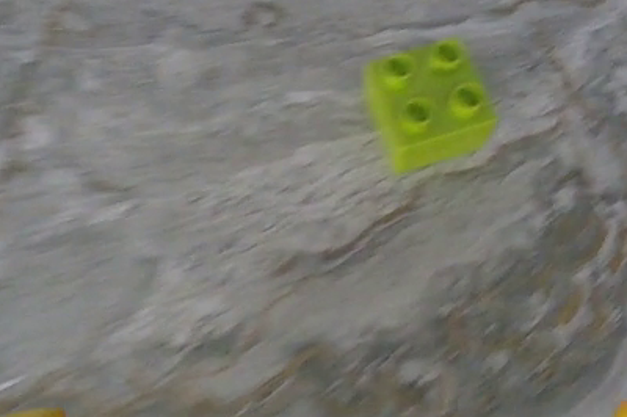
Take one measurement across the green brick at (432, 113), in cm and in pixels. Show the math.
Physical size: about 3.6 cm
Edges: (411, 49), (448, 158)
Size in pixels = sqrt((448 - 411)^2 + (158 - 49)^2) = 115 px
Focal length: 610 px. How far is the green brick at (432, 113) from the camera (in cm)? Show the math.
Distance = focal length * physical size / size in pixels = 610 * 3.6 / 115 = 19.1 cm
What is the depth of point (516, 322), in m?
0.18
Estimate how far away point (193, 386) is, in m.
0.17
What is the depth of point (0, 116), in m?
0.20
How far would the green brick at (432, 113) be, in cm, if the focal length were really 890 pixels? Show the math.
Distance = focal length * physical size / size in pixels = 890 * 3.6 / 115 = 27.9 cm
